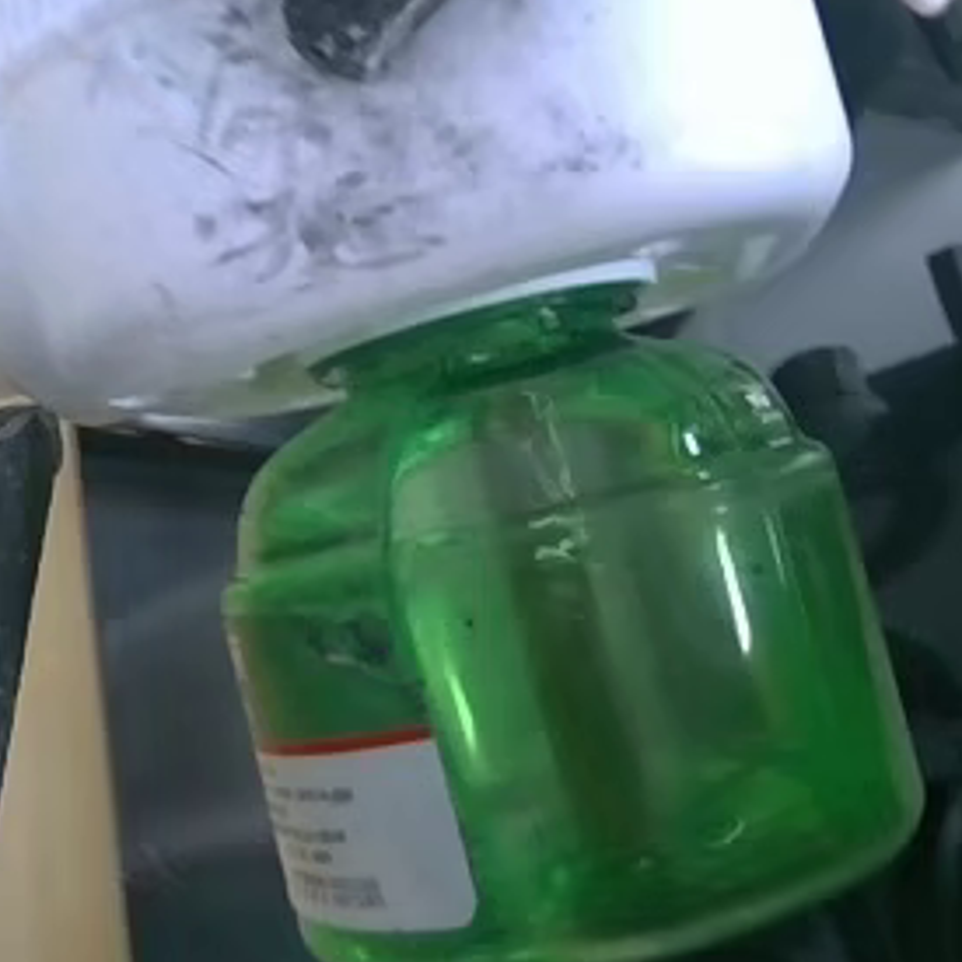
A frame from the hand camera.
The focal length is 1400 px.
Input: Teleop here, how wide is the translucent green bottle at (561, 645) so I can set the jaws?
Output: 4.0 centimetres
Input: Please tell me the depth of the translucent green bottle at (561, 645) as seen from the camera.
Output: 8.4 centimetres
